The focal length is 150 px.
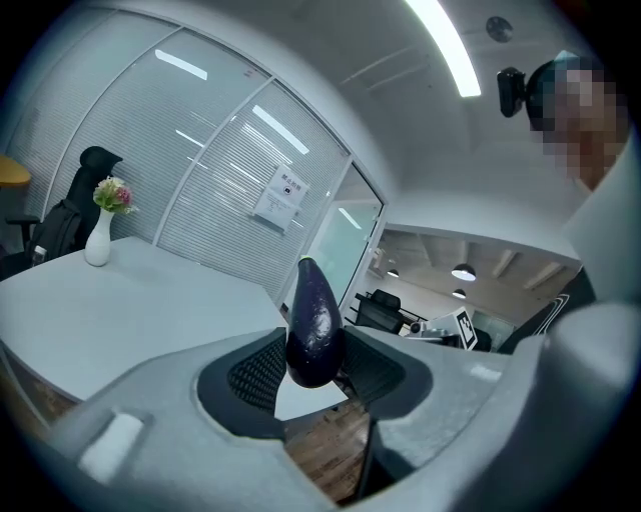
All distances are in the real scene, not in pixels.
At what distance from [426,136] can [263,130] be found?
2.332 m

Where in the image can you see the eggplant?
(312, 321)

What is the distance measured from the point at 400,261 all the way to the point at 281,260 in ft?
17.648

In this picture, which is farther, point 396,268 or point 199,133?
point 396,268

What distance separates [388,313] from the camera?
5.129 feet

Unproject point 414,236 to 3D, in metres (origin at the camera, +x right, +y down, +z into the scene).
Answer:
(2.944, -0.548, 4.204)

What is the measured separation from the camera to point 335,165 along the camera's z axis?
1.461 meters

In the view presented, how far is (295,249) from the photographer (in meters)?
1.396

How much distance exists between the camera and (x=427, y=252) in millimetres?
4620

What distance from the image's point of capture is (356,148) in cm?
155.6

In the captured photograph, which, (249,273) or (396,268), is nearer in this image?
(249,273)

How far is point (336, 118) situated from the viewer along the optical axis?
1.321 m

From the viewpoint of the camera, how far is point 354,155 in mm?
1541

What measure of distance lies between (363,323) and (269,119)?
7.305 feet

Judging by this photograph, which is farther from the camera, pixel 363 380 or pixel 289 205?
pixel 289 205

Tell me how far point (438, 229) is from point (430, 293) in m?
4.550

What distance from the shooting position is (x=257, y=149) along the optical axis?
1005mm

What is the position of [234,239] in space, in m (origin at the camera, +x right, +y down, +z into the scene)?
(-0.638, -0.112, 1.061)
